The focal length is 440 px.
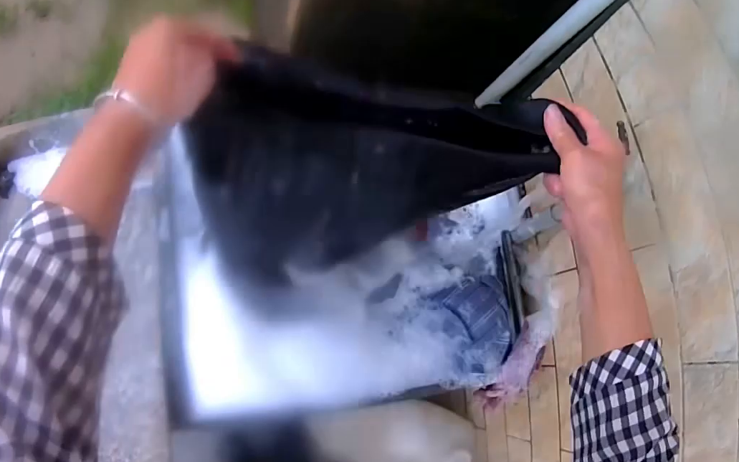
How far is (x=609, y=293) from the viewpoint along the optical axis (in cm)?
31.5

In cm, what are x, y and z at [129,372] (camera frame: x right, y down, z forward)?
(-31.6, 18.2, 50.1)

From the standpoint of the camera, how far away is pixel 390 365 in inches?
23.97

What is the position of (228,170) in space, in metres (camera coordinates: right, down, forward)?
(-0.131, -0.060, 0.404)

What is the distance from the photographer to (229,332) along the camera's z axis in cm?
57.3

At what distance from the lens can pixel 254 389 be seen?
21.77 inches

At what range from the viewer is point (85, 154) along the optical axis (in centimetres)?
22.2

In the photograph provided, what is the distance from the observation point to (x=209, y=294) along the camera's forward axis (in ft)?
1.923

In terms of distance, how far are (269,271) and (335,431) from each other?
52.4 centimetres

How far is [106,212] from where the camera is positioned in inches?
9.00

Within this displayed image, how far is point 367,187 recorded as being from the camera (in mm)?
454

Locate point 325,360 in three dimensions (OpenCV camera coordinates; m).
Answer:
(-0.059, 0.177, 0.588)

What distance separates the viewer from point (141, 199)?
65.2 centimetres
